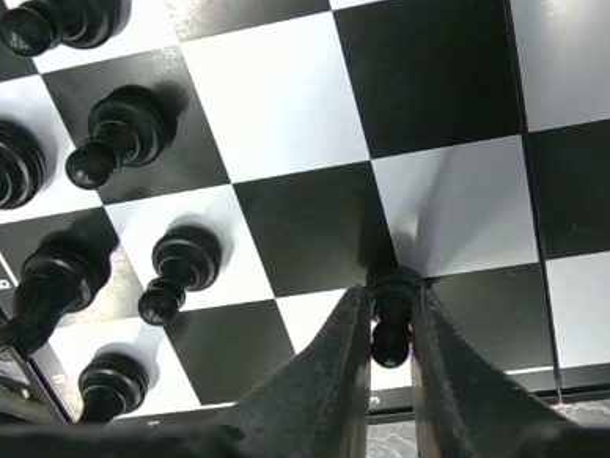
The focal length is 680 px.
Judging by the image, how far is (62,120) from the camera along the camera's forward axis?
153mm

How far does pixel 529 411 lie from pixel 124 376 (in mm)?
129

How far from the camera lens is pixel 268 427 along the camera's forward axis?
77mm

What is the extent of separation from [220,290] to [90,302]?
1.24 inches

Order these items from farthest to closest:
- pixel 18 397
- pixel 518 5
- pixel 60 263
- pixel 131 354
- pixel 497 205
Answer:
1. pixel 18 397
2. pixel 131 354
3. pixel 60 263
4. pixel 497 205
5. pixel 518 5

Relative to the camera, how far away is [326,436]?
7.3 centimetres

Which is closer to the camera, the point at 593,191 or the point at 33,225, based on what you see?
the point at 593,191

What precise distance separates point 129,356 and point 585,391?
119 millimetres

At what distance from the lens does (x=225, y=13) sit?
13.3cm

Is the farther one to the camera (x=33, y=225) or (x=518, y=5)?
(x=33, y=225)

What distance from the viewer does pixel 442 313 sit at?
124 millimetres

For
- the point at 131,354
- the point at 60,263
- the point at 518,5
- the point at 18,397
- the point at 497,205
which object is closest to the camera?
the point at 518,5

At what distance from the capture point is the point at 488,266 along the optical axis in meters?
0.151

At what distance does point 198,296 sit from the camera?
17.1 centimetres

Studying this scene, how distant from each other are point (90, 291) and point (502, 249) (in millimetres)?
98

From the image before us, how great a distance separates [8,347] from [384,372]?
86 mm

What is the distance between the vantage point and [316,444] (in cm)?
7.0

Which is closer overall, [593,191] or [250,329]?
[593,191]

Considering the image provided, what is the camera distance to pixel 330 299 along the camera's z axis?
0.540ft

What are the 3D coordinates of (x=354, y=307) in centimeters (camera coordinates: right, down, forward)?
(1.0, 1.5, 12.8)

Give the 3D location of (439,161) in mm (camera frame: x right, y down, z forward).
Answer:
(28, -14, 140)

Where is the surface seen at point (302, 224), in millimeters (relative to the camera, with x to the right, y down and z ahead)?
(0, -1, 155)
